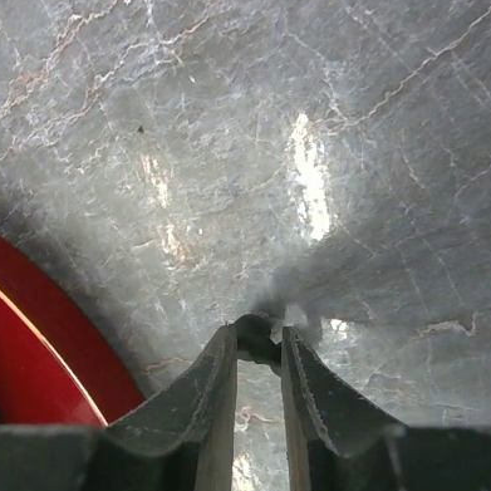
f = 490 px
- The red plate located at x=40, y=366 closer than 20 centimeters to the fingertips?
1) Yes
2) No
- 1
